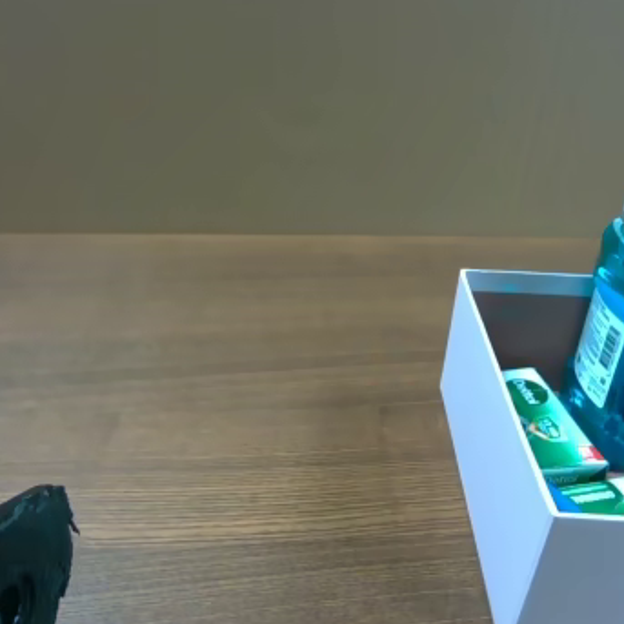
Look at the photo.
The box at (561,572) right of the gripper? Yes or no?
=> yes
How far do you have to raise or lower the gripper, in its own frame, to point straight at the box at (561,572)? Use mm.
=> down 112 mm
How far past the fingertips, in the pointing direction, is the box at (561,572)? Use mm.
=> 81 mm
